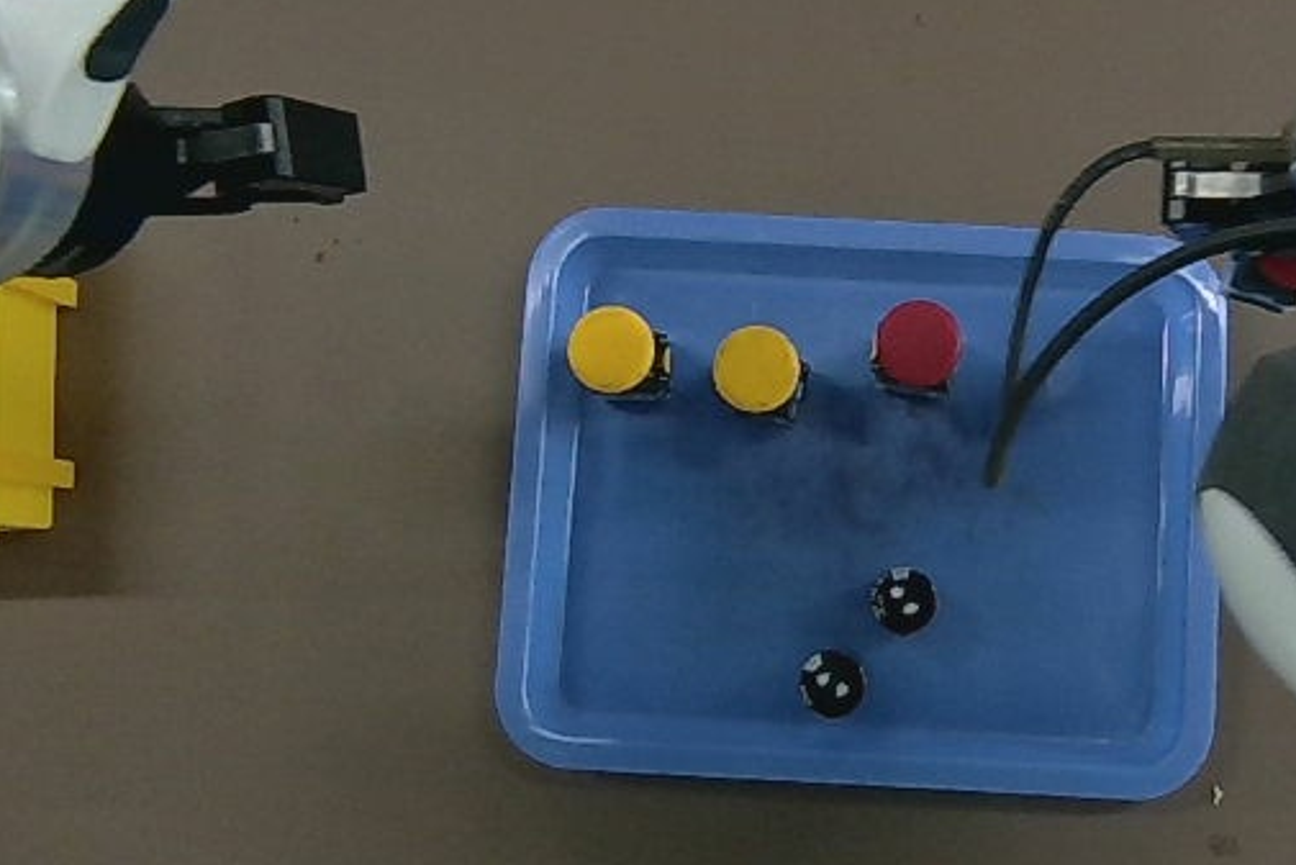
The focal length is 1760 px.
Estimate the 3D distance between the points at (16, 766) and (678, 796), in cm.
31.6
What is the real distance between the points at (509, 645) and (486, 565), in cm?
4.3
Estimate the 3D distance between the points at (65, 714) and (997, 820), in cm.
44.6
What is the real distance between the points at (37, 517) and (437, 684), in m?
0.205
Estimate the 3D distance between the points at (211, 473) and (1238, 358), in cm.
50.1
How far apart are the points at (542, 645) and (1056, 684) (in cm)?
24.5
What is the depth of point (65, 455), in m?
0.848
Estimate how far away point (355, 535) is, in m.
0.850
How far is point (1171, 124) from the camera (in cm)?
87.6
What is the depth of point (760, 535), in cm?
84.9
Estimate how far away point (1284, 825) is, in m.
0.838
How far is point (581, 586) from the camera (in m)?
0.845
